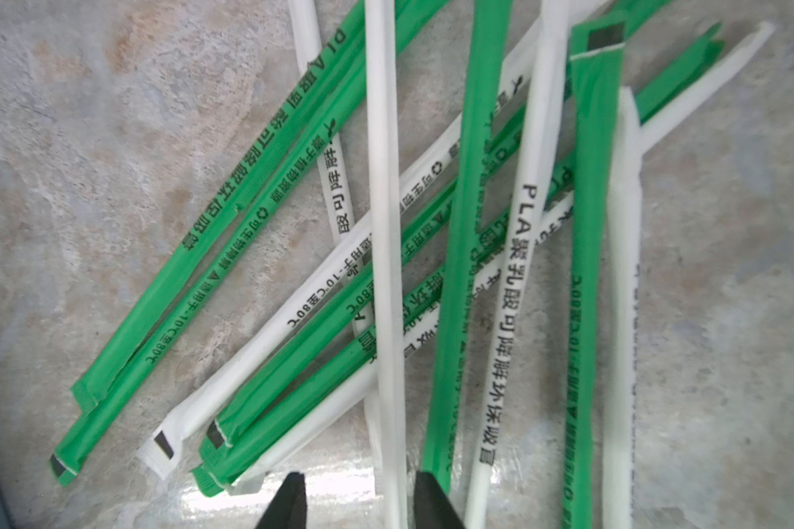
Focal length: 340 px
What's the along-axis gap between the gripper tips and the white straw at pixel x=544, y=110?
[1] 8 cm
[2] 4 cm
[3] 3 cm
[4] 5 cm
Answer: [4] 5 cm
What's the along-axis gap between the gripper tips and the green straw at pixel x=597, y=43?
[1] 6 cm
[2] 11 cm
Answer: [1] 6 cm
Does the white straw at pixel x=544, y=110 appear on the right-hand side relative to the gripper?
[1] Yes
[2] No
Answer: [1] Yes
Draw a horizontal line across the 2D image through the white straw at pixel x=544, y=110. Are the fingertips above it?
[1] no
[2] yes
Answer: [1] no
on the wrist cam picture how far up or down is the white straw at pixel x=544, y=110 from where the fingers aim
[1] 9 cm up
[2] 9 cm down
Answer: [1] 9 cm up
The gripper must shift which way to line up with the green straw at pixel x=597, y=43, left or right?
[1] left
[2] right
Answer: [2] right
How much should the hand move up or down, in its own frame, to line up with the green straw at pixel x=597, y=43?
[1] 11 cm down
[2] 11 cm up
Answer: [2] 11 cm up
